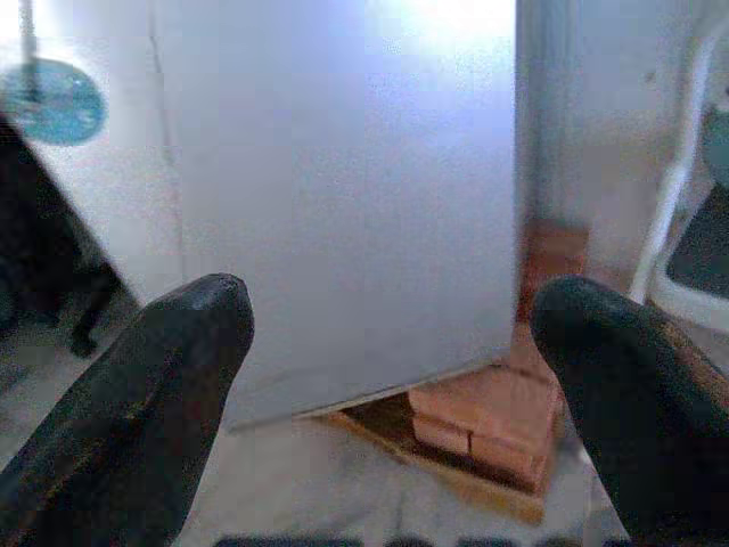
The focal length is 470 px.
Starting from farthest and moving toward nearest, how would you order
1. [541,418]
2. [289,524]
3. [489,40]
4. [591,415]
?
[289,524], [541,418], [489,40], [591,415]

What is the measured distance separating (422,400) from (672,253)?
408mm

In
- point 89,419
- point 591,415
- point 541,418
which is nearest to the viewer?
point 89,419

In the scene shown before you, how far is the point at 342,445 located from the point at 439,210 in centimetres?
56.3

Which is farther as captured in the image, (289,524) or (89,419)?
(289,524)

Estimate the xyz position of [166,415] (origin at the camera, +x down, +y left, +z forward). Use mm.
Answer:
(20, 29, 67)

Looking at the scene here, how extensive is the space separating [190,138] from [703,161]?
576 millimetres

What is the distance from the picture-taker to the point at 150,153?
1.390 ft

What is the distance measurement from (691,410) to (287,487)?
2.917 feet

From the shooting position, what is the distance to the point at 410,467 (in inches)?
32.54

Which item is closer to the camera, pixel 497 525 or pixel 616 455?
pixel 616 455

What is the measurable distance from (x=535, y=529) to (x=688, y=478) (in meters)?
0.778

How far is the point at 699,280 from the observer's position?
0.530 m

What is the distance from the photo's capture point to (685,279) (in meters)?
0.546

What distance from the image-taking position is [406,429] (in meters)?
0.820

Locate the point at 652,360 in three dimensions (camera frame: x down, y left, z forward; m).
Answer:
(0.013, -0.043, 0.069)

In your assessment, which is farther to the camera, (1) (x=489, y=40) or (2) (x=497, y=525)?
(2) (x=497, y=525)

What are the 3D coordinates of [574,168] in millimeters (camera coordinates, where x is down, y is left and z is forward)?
(-211, -406, 900)

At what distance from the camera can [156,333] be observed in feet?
0.241

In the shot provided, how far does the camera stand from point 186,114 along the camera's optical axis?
1.331 feet

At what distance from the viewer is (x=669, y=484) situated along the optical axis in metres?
0.065

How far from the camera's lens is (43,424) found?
2.39 inches
